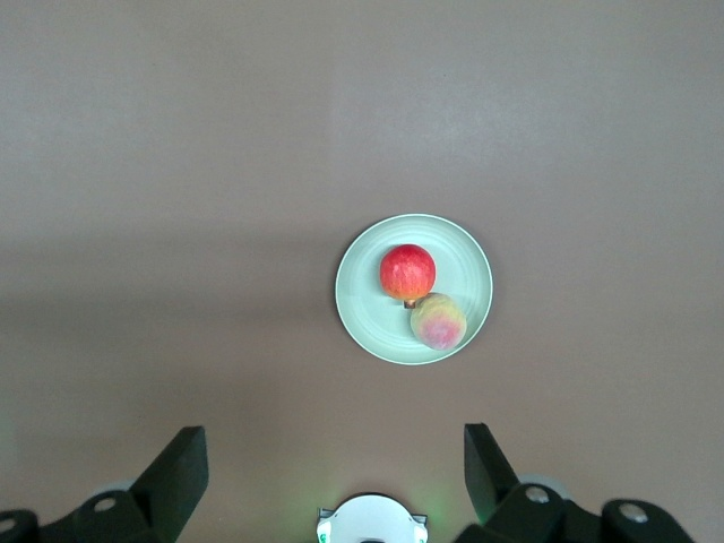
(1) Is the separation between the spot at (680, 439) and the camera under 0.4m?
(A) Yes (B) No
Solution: (B) No
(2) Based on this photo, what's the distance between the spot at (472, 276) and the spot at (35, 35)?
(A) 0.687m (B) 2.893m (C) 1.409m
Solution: (A) 0.687m
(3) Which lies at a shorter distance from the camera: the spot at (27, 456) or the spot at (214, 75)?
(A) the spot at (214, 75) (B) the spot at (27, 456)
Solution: (A) the spot at (214, 75)
